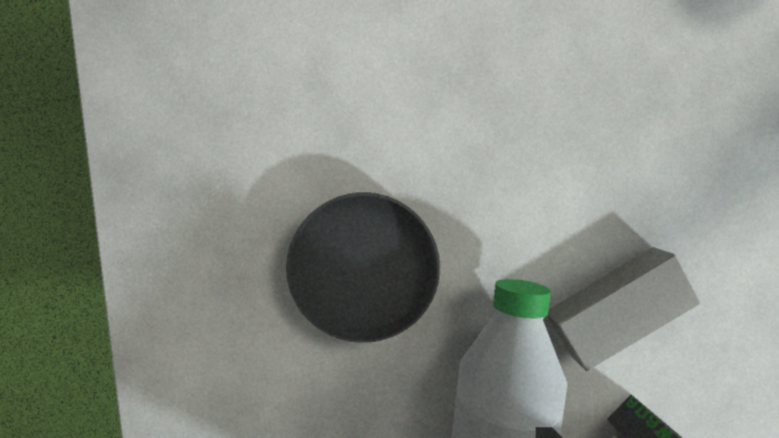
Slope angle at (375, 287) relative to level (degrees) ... 0
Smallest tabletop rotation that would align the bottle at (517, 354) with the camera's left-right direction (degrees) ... 86
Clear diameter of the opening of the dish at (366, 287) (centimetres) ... 8.5
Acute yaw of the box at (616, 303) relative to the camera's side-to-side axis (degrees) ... 32
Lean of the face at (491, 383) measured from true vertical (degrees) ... 42
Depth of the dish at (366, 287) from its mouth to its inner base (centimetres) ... 1.5
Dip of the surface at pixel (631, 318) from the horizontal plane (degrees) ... 0
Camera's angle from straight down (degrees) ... 9
